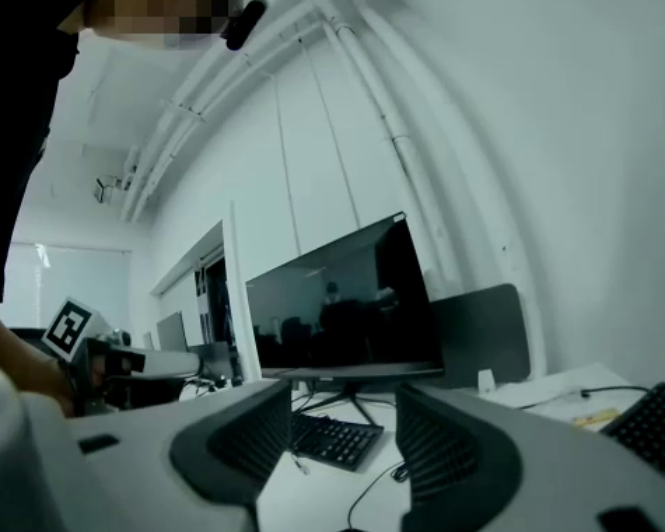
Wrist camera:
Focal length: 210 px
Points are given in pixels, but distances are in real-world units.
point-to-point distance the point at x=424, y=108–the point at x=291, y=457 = 114.0 centimeters
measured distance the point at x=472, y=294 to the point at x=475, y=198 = 27.5 centimeters
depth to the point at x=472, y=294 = 43.8 centimeters
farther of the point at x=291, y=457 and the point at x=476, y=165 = The point at x=476, y=165
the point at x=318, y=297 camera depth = 57.3 centimeters
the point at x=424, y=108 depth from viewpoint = 66.5 centimeters
